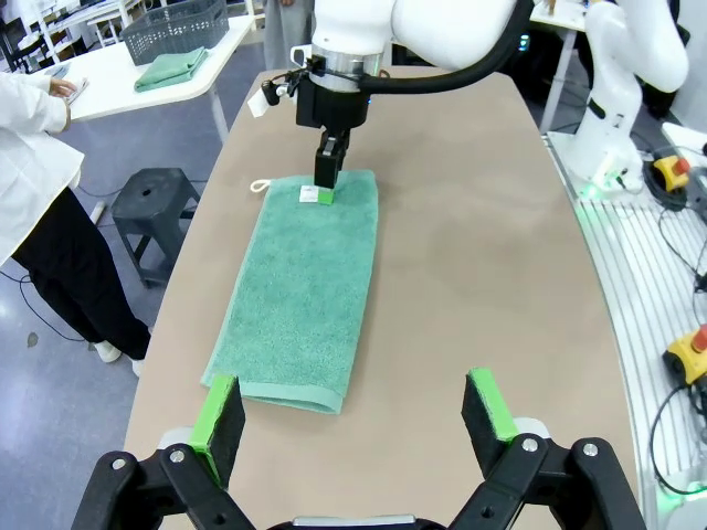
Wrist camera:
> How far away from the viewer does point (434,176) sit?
About 24.3 in
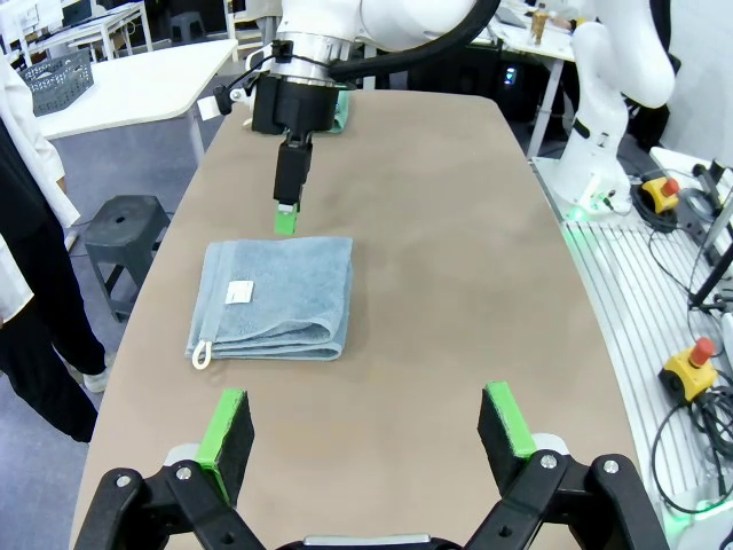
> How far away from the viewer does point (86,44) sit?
About 104.3 in
